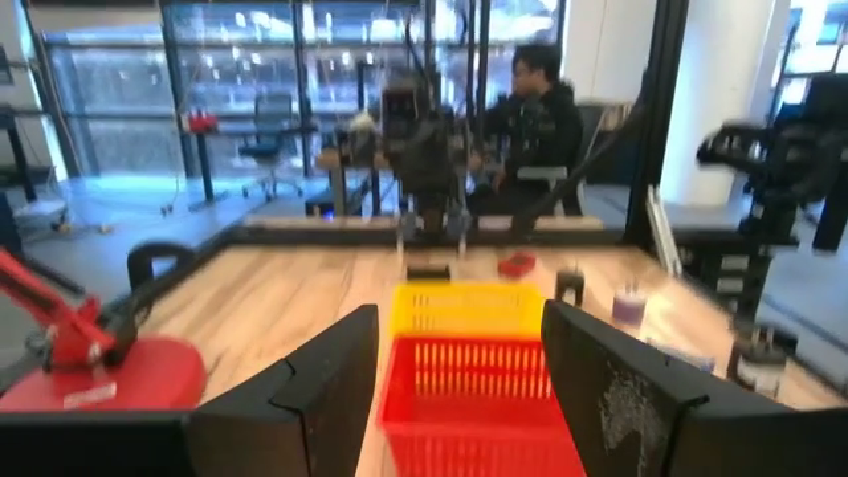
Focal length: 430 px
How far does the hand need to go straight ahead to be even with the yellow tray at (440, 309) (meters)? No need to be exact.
0.32m.
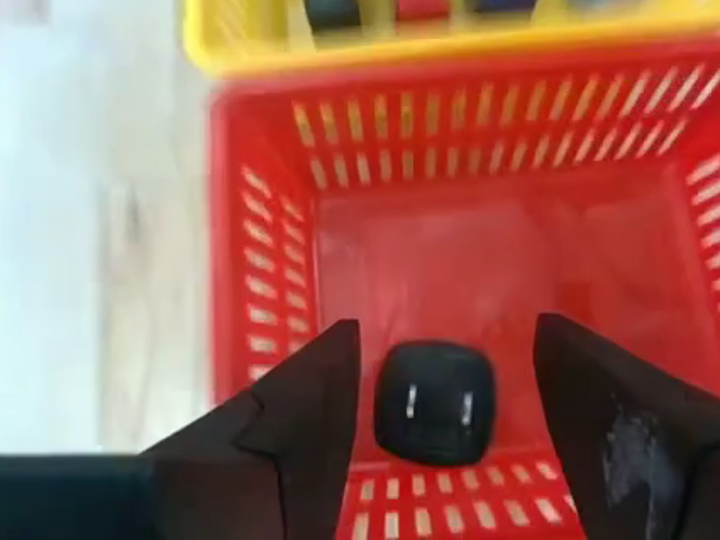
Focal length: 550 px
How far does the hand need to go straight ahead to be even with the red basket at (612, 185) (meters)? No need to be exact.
0.08m.
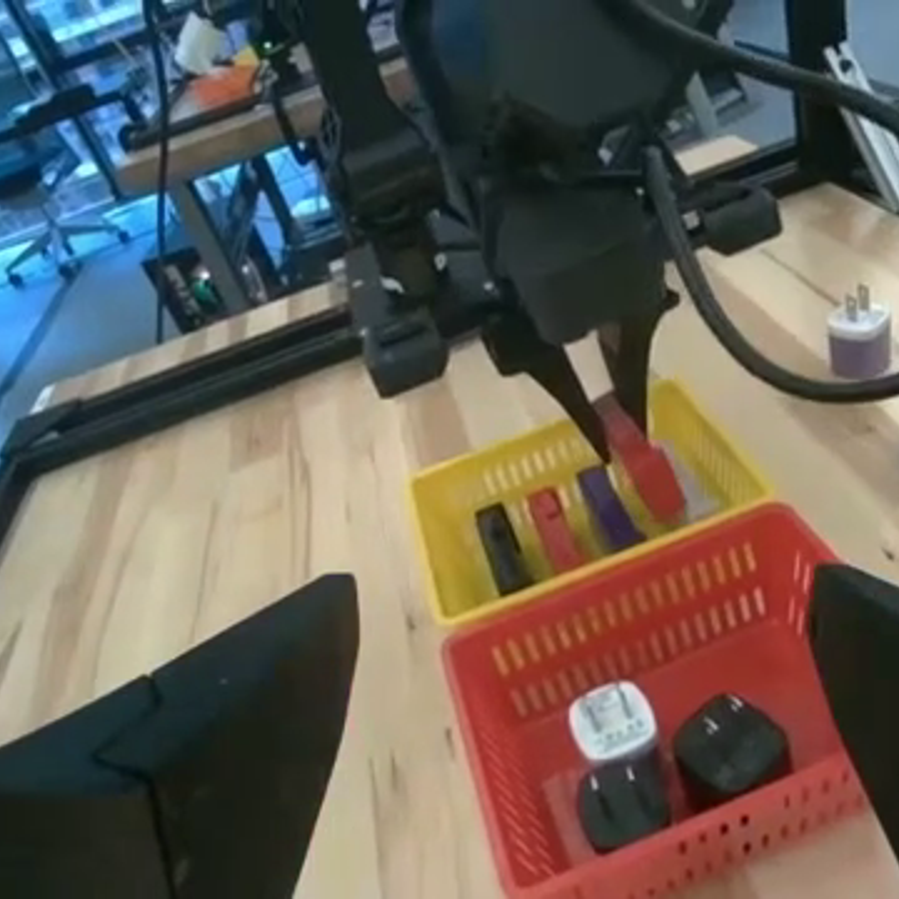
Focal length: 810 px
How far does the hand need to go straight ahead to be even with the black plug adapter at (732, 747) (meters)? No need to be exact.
0.13m.
